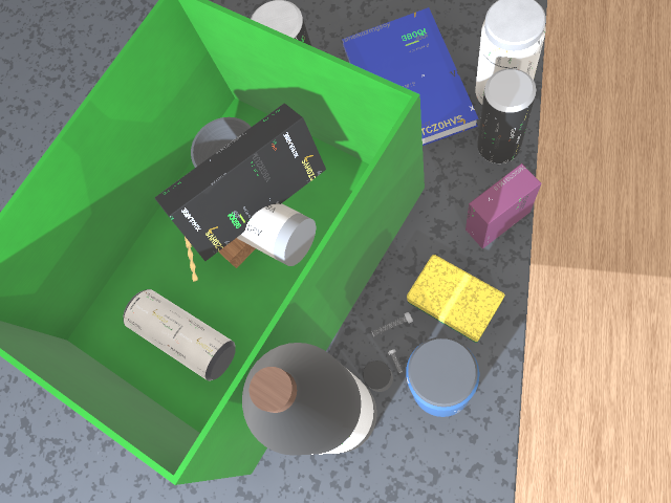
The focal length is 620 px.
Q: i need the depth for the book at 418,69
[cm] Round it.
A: 81
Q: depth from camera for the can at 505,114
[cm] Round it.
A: 66
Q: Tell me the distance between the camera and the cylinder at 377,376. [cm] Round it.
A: 69
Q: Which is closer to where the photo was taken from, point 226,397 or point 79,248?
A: point 226,397
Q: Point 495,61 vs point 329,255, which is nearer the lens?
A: point 329,255
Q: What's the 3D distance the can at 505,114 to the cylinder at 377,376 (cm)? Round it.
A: 31
